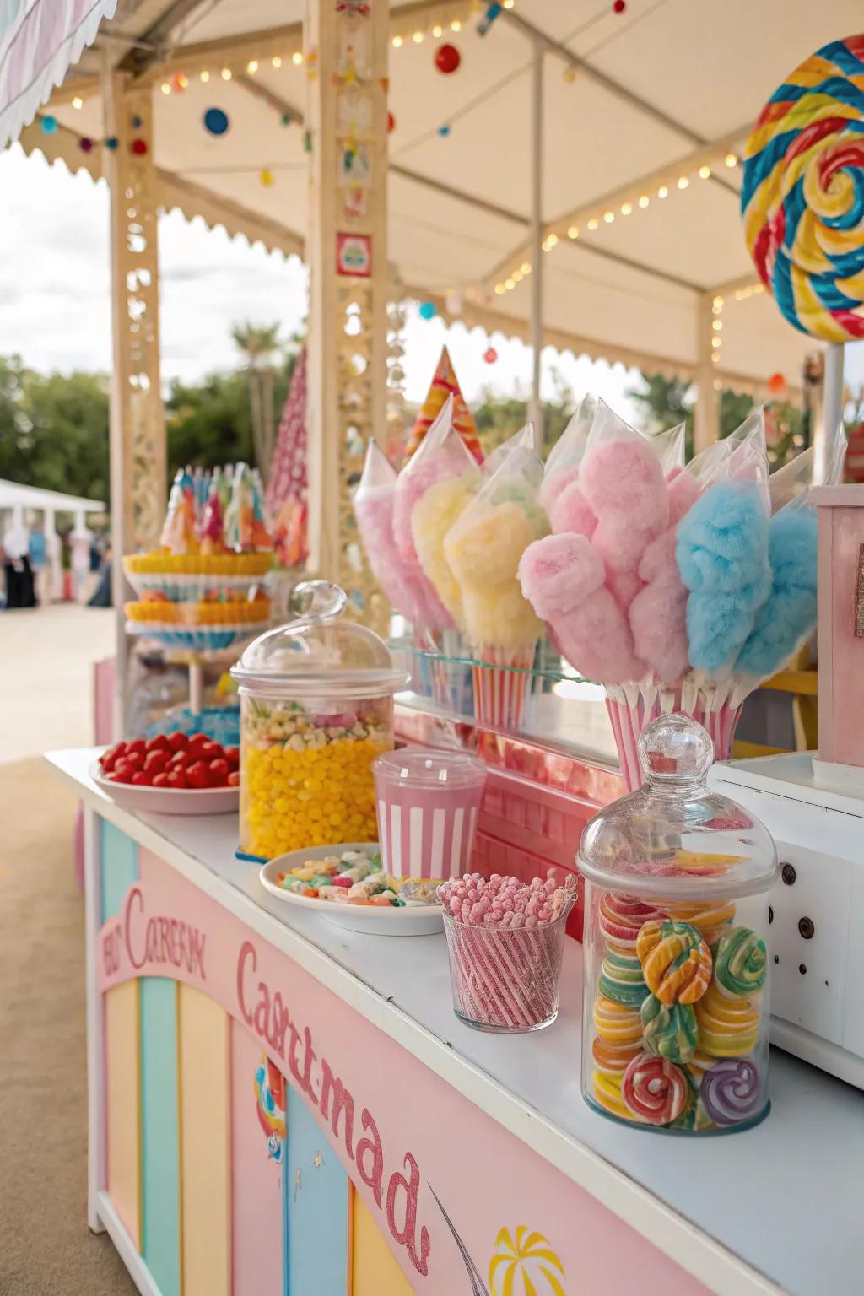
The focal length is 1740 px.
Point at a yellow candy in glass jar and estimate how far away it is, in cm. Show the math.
Position in the image: (312, 726)
Edges: (297, 848), (333, 586)
Apparent span = √((333 − 297)² + (848 − 586)²) = 264 px
True span ≈ 26.7 cm
Depth = focal length × true span / apparent span = 1740 × 26.7 / 264 = 176.0 cm
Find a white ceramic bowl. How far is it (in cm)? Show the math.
Position in the image: (351, 911)
Edges: (261, 865), (440, 931)
Apparent span = √((440 − 261)² + (931 − 865)²) = 191 px
True span ≈ 17.0 cm
Depth = focal length × true span / apparent span = 1740 × 17.0 / 191 = 154.9 cm
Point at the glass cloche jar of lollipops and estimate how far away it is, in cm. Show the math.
Position in the image: (675, 947)
Edges: (675, 718), (679, 1131)
Apparent span = √((679 − 675)² + (1131 − 718)²) = 413 px
True span ≈ 28.9 cm
Depth = focal length × true span / apparent span = 1740 × 28.9 / 413 = 121.8 cm
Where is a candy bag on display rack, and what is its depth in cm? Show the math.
Position in the image: (499, 583)
Edges: (496, 726), (515, 449)
Apparent span = √((515 − 496)² + (726 − 449)²) = 278 px
True span ≈ 25.7 cm
Depth = focal length × true span / apparent span = 1740 × 25.7 / 278 = 160.9 cm
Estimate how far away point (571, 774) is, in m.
1.643
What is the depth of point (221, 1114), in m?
1.805
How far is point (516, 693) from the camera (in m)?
1.733
